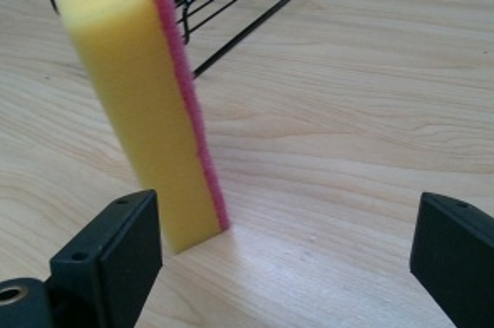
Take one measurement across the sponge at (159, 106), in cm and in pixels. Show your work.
True span ≈ 2.8 cm
Edge pixels: (114, 128), (193, 91)
Span in pixels = √((193 - 114)² + (128 - 91)²) = 87 px
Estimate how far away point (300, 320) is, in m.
0.15
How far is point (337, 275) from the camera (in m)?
0.16
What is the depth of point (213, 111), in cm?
24.4
